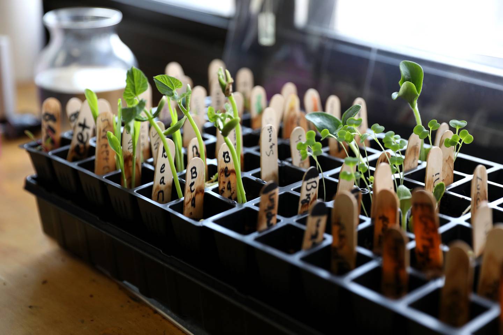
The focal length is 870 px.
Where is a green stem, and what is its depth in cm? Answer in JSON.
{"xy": [168, 154], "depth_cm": 44.2}
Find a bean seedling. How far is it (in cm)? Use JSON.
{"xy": [225, 132], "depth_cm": 39.9}
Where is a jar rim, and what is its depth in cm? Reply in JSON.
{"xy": [82, 18], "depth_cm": 68.0}
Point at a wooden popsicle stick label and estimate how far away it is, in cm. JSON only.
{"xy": [426, 233], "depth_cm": 37.0}
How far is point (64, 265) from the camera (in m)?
0.499
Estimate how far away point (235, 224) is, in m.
0.421
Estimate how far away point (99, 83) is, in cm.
63.8
